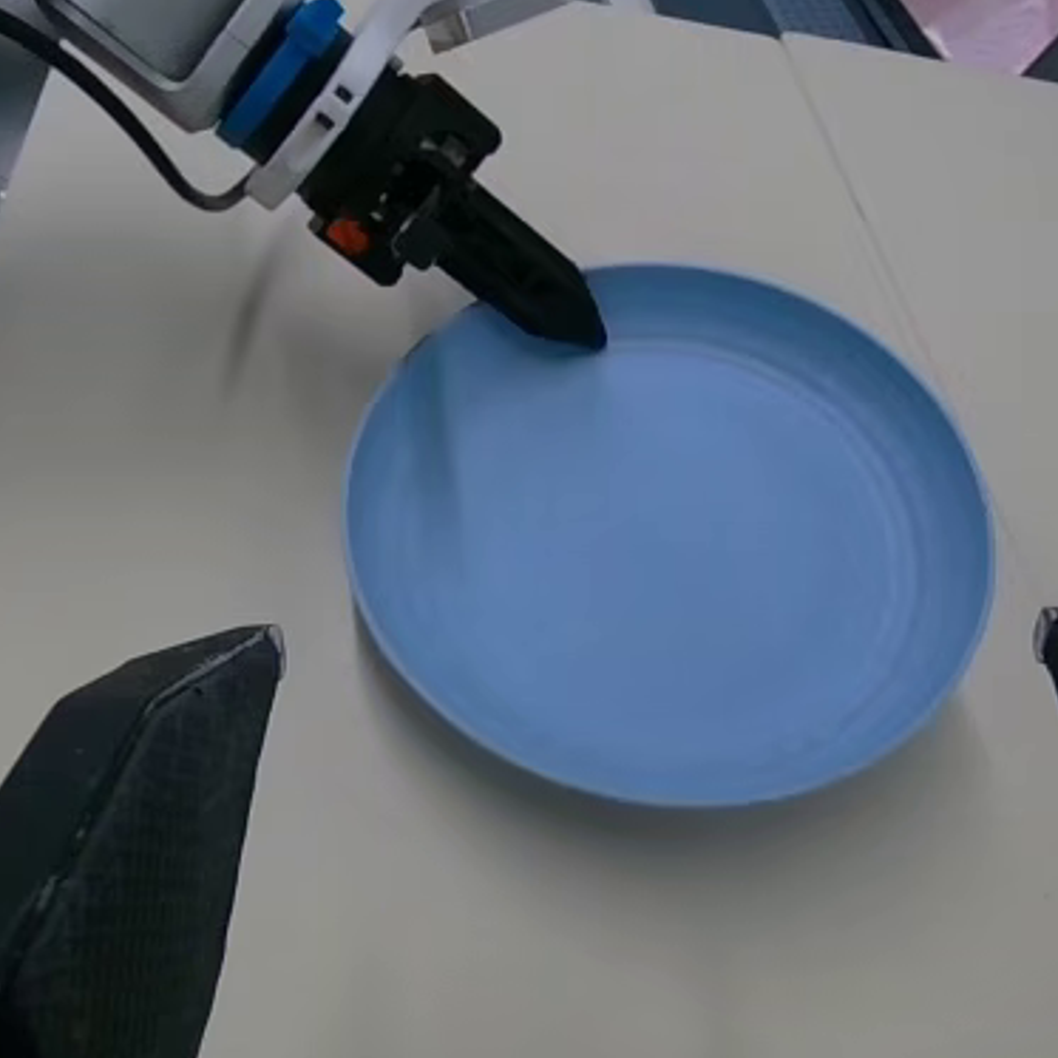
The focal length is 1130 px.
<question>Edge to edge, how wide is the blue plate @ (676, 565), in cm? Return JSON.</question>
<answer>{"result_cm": 19.9}</answer>
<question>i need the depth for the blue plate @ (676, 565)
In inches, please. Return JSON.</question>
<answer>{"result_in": 14.4}</answer>
